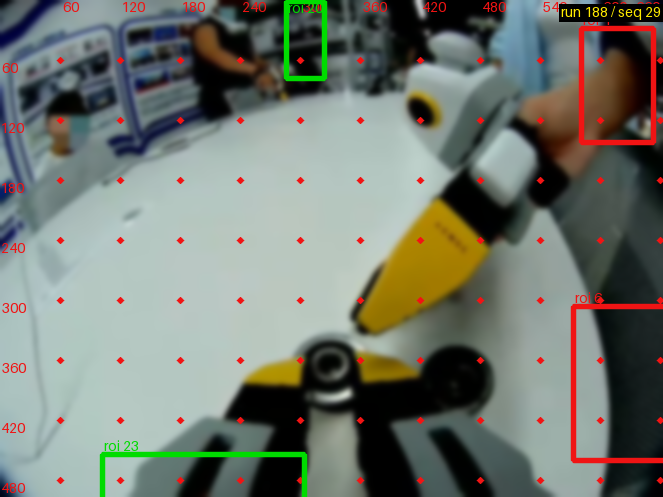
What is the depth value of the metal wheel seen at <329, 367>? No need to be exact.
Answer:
12cm
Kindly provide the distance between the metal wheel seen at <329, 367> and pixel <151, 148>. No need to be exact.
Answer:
241cm
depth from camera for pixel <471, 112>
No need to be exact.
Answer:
12cm
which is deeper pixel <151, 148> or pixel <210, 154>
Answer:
Pixel <151, 148>
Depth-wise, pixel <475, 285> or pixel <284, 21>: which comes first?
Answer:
Pixel <475, 285>
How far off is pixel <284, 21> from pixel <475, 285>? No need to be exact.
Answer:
413cm
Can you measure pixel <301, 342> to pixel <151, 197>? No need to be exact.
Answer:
41cm
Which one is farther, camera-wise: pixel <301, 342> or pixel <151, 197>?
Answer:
Pixel <151, 197>
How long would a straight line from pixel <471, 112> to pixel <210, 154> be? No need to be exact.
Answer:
58cm
